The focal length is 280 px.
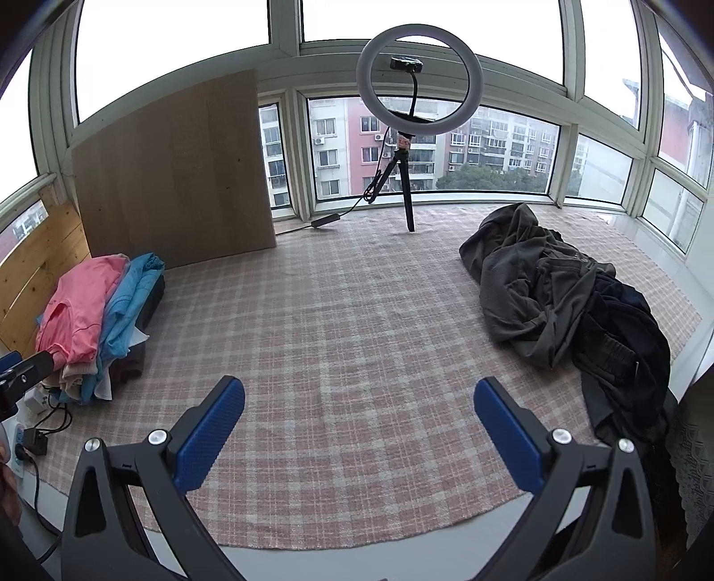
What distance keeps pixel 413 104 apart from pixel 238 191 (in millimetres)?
405

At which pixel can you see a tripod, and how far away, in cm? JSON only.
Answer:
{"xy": [412, 133], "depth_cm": 49.0}

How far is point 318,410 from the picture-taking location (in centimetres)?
30.3

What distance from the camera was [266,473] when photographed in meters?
0.24

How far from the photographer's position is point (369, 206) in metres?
0.71

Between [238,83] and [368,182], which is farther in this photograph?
[368,182]

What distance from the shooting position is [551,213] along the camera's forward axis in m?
0.73

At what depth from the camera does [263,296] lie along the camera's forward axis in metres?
0.46

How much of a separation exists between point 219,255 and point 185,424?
22.86 inches

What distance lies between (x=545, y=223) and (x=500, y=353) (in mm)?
574

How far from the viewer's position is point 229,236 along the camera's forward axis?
55.3cm

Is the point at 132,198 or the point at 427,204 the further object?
the point at 427,204

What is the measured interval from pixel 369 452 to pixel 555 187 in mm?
1029

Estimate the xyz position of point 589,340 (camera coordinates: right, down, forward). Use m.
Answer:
(0.345, 0.063, 0.299)

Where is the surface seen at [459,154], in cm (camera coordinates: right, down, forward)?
(29.7, -41.9, 68.8)

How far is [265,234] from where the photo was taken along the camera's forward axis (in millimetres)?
569

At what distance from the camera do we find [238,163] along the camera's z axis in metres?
0.48

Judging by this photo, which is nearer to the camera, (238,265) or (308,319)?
(308,319)
